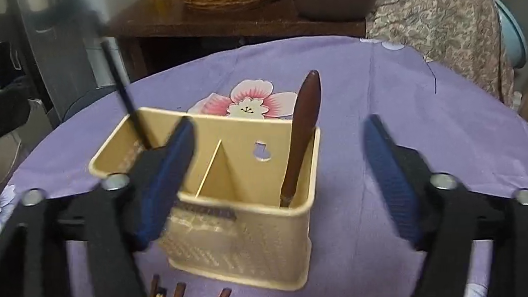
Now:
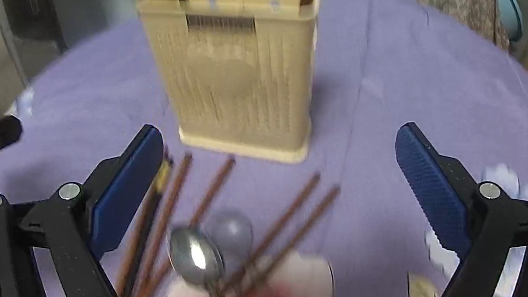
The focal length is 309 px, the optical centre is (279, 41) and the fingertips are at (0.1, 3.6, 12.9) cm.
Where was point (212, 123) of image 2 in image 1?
[202, 261]
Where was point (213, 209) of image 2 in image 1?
out of view
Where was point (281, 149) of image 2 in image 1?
[279, 281]
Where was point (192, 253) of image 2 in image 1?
out of view
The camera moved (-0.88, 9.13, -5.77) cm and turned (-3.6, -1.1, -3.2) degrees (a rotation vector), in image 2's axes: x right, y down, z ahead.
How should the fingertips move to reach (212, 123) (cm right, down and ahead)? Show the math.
Same point in image 1: (202, 261)
Lens distortion: too large to triangulate
Depth ≈ 27.3 cm
Right of the camera ≈ -6.1 cm
Down from the camera ≈ 7.6 cm
From the fingertips = (right, down, depth) − fingertips = (-6.1, 7.6, 27.3) − (0.1, 3.6, 12.9) = (-6.2, 4.0, 14.4) cm
Is that point where the fingertips would close? no
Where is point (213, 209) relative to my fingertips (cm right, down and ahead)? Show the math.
Same point in image 1: out of view, so can't triangulate
Depth ≈ 22.8 cm
Right of the camera ≈ -5.5 cm
Down from the camera ≈ 14.2 cm
From the fingertips = (right, down, depth) − fingertips = (-5.5, 14.2, 22.8) − (0.1, 3.6, 12.9) = (-5.6, 10.6, 9.9) cm
Is that point where the fingertips would close? no
